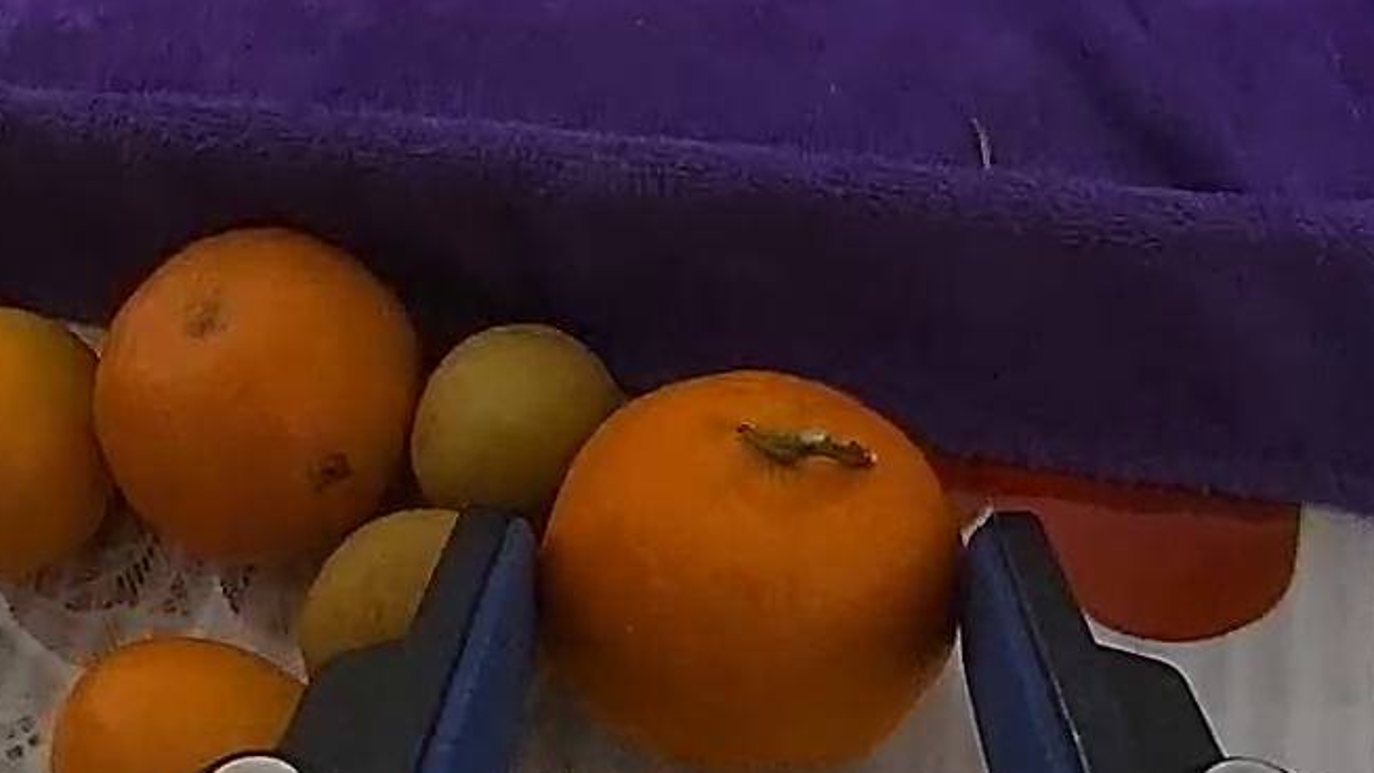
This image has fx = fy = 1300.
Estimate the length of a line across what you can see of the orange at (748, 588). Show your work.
True size ≈ 3.7 cm
Edge pixels: (748, 372), (748, 769)
Size in the image = 769 - 372 = 397 px
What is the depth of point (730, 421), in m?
0.12
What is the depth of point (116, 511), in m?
0.16
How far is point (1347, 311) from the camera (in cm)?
12.7
